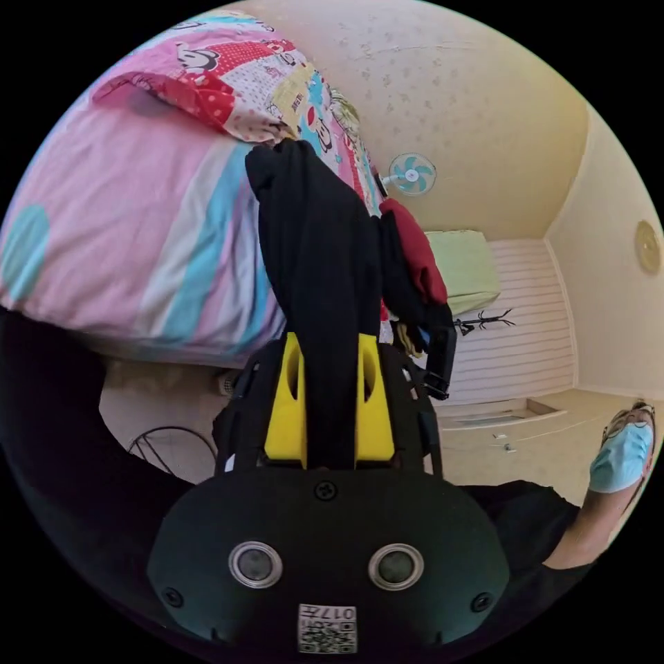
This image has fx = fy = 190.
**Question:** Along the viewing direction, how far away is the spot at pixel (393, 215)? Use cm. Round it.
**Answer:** 53 cm

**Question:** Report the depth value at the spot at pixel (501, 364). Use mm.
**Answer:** 1770 mm

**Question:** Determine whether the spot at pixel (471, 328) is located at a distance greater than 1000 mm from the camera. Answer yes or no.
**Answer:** yes

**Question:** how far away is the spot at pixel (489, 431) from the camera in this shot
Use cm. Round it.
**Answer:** 106 cm

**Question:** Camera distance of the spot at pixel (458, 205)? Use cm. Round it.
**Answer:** 153 cm

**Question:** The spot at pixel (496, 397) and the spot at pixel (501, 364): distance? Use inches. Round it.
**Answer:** 15 in

